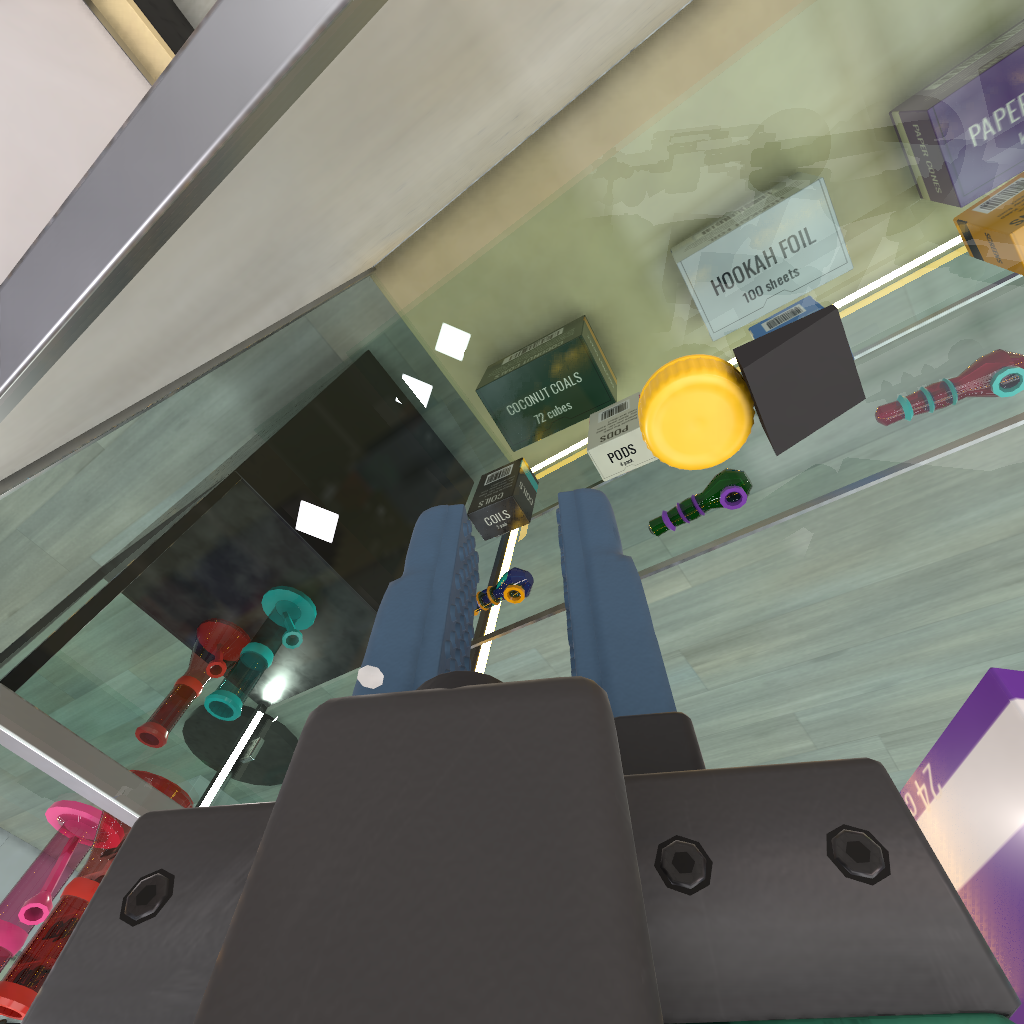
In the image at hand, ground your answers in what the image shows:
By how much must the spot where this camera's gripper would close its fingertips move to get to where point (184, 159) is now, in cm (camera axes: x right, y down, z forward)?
(-8.9, -9.9, 2.8)

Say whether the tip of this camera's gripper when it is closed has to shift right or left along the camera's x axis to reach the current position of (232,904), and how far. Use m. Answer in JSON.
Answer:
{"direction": "left", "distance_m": 0.026}

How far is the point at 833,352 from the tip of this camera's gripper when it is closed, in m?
0.098

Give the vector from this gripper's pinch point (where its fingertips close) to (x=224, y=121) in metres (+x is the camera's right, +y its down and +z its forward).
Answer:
(-0.075, -0.104, 0.021)

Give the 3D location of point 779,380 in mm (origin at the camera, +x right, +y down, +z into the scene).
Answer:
(70, -34, 151)

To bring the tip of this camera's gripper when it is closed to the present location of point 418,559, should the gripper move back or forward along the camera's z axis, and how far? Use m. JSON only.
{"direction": "back", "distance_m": 0.020}

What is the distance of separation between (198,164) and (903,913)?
202 mm

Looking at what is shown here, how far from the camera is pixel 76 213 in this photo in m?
0.168

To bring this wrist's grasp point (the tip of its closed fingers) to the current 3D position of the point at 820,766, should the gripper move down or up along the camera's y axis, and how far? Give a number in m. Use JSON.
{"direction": "down", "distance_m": 0.020}

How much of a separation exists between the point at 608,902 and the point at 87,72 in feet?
3.718

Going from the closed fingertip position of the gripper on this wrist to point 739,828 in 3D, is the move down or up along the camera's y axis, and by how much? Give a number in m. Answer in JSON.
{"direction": "down", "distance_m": 0.024}

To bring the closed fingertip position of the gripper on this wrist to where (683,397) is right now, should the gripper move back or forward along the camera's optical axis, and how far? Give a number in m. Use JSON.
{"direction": "forward", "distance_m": 0.030}

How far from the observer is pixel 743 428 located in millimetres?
160

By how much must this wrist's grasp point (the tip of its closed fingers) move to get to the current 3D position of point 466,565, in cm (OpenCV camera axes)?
(-1.0, 0.6, -1.4)

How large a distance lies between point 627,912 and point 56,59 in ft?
3.646

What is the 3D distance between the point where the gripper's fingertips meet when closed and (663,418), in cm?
6.2

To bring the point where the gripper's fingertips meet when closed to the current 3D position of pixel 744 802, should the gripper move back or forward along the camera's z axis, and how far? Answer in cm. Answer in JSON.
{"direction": "back", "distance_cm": 7.4}

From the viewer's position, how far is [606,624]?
0.281 ft

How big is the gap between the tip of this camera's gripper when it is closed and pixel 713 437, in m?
0.071

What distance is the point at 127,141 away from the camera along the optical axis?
0.509 feet
